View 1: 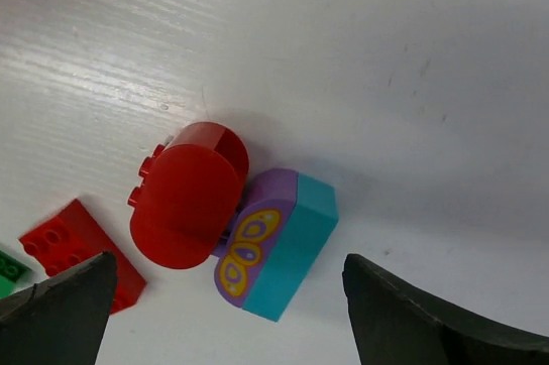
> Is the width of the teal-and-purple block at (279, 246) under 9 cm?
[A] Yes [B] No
A
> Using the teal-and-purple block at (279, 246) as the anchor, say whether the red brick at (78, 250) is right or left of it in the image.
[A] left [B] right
A
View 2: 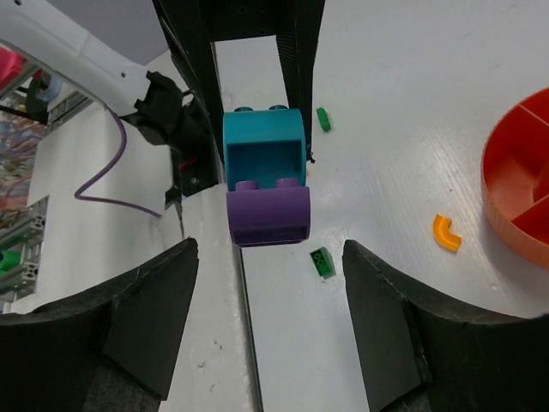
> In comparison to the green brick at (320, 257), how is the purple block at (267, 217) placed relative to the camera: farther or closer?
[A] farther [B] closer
B
